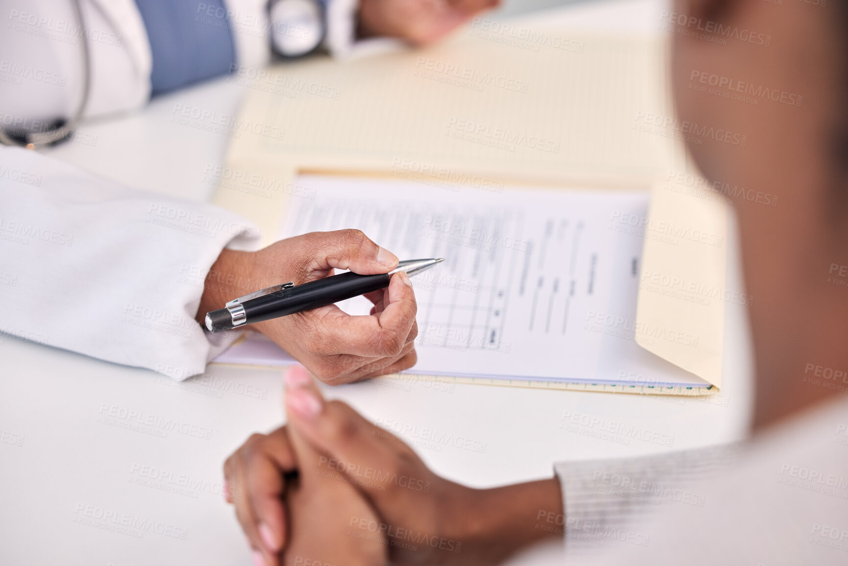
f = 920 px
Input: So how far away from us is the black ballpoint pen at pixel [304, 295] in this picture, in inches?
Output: 19.0
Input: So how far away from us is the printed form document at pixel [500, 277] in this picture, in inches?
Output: 22.4
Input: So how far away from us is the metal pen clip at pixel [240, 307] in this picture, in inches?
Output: 18.7
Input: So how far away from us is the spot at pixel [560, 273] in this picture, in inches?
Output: 22.3
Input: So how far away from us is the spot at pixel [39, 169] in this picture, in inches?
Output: 21.6
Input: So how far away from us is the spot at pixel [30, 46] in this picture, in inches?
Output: 24.6
